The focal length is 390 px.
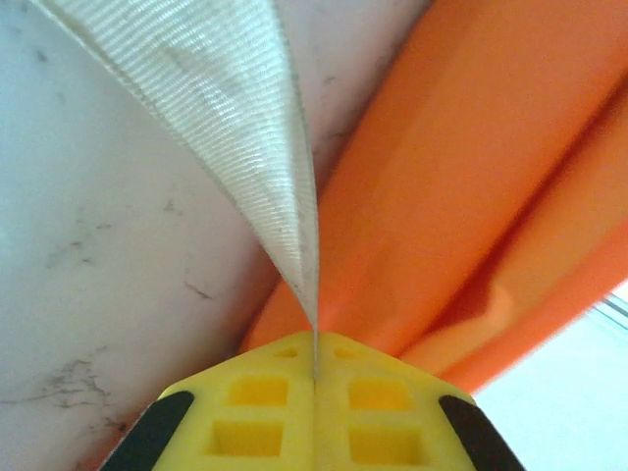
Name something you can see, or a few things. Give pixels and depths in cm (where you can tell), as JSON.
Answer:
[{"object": "orange paper", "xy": [471, 176]}, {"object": "ribbon", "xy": [245, 127], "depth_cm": 7.2}]

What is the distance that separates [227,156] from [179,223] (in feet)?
0.07

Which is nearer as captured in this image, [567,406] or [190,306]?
[190,306]

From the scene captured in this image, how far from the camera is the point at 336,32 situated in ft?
0.29

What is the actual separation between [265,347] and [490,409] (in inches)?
25.78

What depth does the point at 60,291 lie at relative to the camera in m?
0.07

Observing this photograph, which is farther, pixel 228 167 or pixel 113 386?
pixel 113 386

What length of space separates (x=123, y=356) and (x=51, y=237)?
0.167 feet

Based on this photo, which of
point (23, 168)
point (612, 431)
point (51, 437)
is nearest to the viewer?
point (23, 168)

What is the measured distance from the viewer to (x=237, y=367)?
2.90 inches

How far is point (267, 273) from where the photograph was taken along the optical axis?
0.472 feet

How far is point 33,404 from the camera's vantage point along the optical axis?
0.09 metres

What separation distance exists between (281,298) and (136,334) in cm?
4.7

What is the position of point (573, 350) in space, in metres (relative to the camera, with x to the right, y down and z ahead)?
(0.431, 0.193, 0.627)

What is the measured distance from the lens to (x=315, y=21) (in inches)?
3.23

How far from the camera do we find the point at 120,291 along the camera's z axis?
8.7 centimetres

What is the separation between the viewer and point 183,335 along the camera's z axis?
0.12 meters

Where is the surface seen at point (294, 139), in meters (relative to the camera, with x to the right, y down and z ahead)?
(-0.004, -0.019, 0.076)
